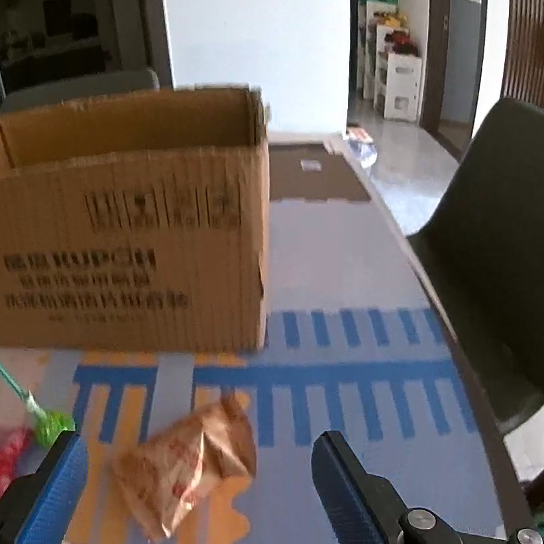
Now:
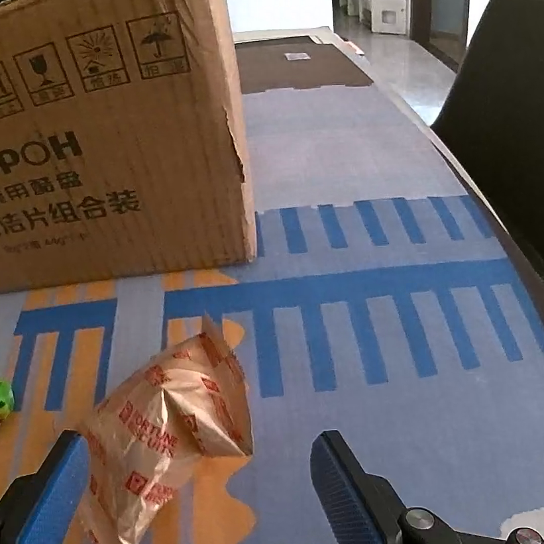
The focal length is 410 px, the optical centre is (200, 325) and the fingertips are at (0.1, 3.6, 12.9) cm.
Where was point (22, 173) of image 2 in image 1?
[108, 268]
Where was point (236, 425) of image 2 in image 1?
[246, 459]
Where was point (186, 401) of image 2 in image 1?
[216, 440]
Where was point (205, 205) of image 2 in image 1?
[233, 312]
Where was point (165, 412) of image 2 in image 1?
[202, 445]
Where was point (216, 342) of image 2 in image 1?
[233, 406]
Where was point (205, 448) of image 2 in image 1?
[226, 471]
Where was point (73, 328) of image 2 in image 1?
[122, 384]
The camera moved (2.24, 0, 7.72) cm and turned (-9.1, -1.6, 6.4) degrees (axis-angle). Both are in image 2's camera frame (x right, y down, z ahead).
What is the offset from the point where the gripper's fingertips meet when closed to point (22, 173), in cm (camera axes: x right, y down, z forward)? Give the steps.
Match in image 1: (108, 268)
Lens distortion: too large to triangulate
Estimated depth ≈ 15.4 cm
Right of the camera ≈ -7.5 cm
Down from the camera ≈ -6.5 cm
From the fingertips = (right, down, depth) - fingertips = (-7.5, -6.5, 15.4) - (0.1, 3.6, 12.9) = (-7.6, -10.1, 2.5) cm
If I closed now, would that point be between the fingertips? no
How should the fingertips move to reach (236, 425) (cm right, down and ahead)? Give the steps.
Match in image 1: (246, 459)
Lens distortion: too large to triangulate
Estimated depth ≈ 12.0 cm
Right of the camera = (x - centre x) · depth / focal length = (236 - 200) · 12.0 / 410 = 1.1 cm
Down from the camera = (y - centre y) · depth / focal length = (425 - 325) · 12.0 / 410 = 2.9 cm
From the fingertips = (right, down, depth) - fingertips = (1.1, 2.9, 12.0) - (0.1, 3.6, 12.9) = (1.0, -0.7, -0.9) cm
If I closed now, would that point be between the fingertips? yes
